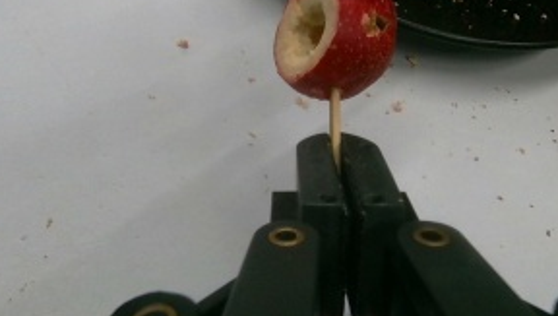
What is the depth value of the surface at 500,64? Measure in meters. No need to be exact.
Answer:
The depth is 0.19 meters.
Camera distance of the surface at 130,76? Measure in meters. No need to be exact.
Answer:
Roughly 0.16 meters.
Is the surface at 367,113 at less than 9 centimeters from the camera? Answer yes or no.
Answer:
No
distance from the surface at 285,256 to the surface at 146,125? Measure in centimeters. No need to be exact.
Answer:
10 centimeters
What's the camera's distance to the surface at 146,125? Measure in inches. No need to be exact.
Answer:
Roughly 6 inches.
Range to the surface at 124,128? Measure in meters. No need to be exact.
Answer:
Close to 0.15 meters.
